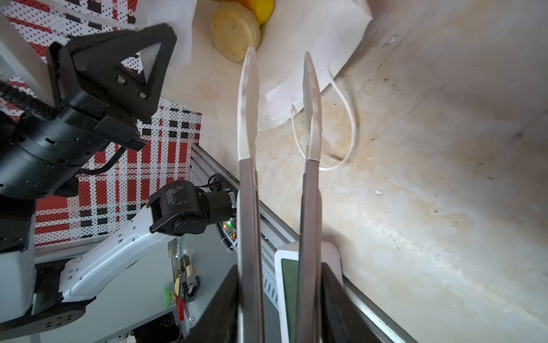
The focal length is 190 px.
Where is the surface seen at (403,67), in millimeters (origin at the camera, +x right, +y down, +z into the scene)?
(119, -89, 182)

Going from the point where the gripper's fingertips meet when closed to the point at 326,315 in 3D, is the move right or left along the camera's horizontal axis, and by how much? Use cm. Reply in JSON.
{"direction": "right", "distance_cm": 1.7}

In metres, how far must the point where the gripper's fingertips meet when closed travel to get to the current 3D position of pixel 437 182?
0.16

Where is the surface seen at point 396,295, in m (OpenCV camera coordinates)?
(0.117, 0.118, 0.189)

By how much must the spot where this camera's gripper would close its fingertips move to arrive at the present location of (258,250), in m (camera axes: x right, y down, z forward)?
(-0.007, -0.019, -0.016)

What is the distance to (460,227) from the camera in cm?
15.4

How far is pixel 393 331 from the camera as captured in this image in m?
0.19

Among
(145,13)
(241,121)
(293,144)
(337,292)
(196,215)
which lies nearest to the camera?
(337,292)

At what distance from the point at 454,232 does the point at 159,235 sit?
0.38 meters

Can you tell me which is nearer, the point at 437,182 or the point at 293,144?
the point at 437,182

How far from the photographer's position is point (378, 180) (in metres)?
0.20

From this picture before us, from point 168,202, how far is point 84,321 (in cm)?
72.1

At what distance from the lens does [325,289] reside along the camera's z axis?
2.74 inches

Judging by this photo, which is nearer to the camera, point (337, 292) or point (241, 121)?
point (337, 292)

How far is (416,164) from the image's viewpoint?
0.17 meters

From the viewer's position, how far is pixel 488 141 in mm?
141

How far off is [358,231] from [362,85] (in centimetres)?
15.2

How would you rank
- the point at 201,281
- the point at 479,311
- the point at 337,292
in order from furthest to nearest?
the point at 201,281 > the point at 479,311 > the point at 337,292

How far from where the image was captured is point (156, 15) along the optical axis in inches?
6.76

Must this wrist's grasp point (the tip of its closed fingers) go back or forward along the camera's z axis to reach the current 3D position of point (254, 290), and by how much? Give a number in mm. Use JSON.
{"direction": "back", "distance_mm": 22}

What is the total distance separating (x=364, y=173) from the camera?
211mm

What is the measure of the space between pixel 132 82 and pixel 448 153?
291mm

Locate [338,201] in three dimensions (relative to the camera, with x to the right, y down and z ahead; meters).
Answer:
(0.075, 0.039, 0.236)

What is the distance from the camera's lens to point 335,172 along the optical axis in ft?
0.78

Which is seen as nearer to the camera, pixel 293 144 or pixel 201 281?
pixel 293 144

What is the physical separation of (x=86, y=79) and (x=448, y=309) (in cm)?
34.3

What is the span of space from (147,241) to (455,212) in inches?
15.47
